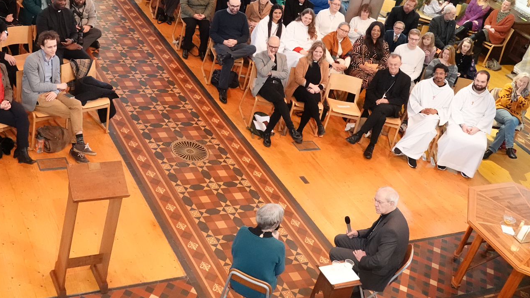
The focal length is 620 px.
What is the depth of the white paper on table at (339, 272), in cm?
447.7
